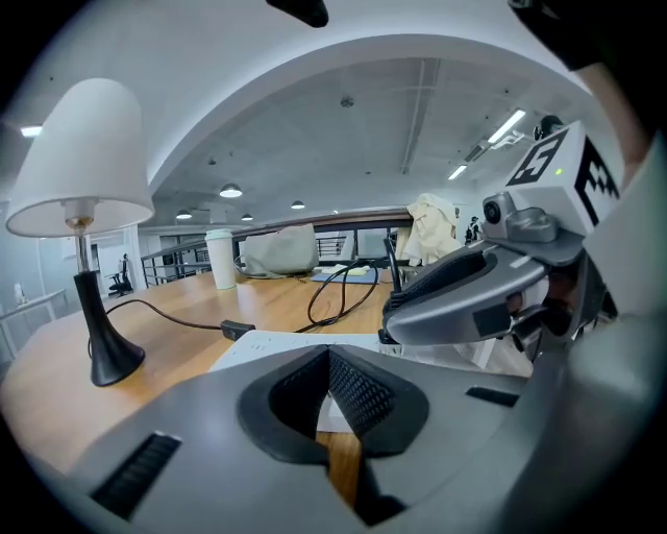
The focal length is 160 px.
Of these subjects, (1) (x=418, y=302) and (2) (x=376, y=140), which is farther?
(2) (x=376, y=140)

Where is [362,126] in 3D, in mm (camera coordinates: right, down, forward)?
(668, -3011, 2660)

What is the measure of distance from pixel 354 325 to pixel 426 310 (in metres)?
0.161

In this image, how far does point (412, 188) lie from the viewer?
15.746 feet

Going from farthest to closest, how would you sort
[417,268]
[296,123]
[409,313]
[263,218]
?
[263,218]
[296,123]
[417,268]
[409,313]

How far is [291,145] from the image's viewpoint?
3106 millimetres

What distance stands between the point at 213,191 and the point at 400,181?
6.333 m

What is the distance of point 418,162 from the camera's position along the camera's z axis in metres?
3.928

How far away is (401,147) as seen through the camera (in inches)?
132.67

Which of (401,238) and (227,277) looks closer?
(227,277)

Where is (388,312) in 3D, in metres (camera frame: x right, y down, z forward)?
(0.041, 0.032, 0.107)

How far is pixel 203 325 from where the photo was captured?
21.1 centimetres

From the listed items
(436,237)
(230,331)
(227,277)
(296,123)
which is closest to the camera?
(230,331)

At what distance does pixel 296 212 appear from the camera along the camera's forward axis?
6052 millimetres

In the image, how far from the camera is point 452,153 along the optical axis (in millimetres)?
3265

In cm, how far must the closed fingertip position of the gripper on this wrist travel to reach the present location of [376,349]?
4.4

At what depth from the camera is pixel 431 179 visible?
4.457 meters

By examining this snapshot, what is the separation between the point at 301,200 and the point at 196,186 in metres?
3.636

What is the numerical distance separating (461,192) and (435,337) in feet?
23.084

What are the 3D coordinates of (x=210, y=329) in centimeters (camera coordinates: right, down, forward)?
(-20.0, 10.2, 21.3)

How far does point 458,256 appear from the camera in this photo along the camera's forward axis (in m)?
0.111

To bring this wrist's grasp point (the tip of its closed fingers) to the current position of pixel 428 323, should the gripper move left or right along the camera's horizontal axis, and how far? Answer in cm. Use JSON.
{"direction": "right", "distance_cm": 4.6}

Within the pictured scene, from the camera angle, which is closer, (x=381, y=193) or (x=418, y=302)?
(x=418, y=302)

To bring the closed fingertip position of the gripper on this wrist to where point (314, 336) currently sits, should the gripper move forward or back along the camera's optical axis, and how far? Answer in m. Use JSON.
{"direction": "forward", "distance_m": 0.049}

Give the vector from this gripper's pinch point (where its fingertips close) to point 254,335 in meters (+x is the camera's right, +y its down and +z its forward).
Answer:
(-0.095, 0.024, 0.052)

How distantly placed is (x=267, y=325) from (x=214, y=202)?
21.524 feet

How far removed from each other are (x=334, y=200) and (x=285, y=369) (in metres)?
6.056
